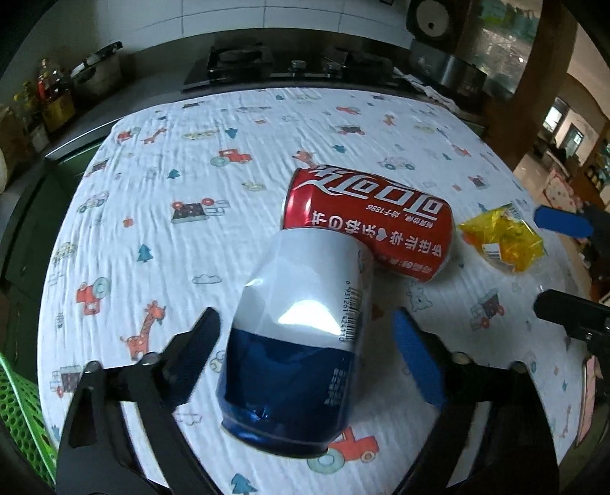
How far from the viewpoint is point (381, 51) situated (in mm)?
809

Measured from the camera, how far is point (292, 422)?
7.0 cm

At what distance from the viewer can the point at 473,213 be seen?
0.241m

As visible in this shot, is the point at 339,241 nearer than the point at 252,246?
Yes

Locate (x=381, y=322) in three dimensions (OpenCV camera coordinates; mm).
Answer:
(53, 55, 158)

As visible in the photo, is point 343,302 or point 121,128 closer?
point 343,302

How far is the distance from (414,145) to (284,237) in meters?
0.298

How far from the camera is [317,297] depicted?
98 millimetres

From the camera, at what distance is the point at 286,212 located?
141mm

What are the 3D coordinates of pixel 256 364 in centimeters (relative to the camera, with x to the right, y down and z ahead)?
(-2.1, 5.0, 8.8)

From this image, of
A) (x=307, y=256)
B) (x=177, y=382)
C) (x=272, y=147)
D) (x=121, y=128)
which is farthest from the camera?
(x=121, y=128)

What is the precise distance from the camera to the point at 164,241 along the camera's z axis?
0.575ft

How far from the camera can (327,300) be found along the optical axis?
9.7 cm

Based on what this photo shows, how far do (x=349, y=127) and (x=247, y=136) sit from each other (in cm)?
14.8

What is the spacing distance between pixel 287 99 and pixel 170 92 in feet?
1.132

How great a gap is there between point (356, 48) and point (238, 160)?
3.379 feet

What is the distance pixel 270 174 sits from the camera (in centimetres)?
23.2
